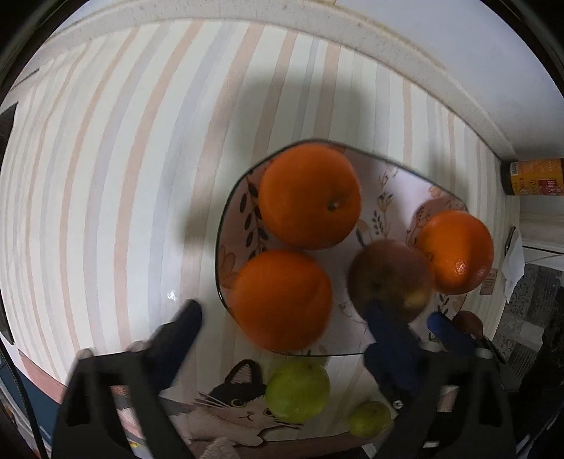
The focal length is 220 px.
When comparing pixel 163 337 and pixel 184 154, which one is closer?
pixel 163 337

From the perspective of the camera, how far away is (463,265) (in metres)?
0.122

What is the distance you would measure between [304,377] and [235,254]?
0.106m

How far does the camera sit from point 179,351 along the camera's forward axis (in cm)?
7.9

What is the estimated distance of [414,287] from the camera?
117 millimetres

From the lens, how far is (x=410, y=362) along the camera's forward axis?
6.2 cm

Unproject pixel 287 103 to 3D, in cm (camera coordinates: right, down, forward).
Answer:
(0.3, -11.1, 15.2)

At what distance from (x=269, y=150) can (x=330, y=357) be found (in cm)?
19.3

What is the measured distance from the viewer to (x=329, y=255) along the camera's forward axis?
16.4 cm

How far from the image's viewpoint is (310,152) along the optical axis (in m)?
0.106

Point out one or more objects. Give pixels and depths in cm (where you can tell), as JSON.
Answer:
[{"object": "cat-print mat", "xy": [243, 413], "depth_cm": 17.5}, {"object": "reddish apple", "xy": [387, 275], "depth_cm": 12.5}, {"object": "floral plate", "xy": [394, 186], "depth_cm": 16.0}, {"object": "yellow-labelled bottle", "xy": [535, 176]}]

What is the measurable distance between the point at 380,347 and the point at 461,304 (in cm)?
19.1

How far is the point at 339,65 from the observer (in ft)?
0.507

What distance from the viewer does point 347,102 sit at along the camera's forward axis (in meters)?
0.161

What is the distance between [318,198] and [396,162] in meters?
0.128

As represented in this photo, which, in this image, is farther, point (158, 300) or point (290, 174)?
point (158, 300)

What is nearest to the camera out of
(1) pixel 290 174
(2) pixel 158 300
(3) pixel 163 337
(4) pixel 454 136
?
(3) pixel 163 337

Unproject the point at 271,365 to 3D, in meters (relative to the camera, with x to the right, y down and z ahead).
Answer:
(-0.011, 0.115, 0.174)
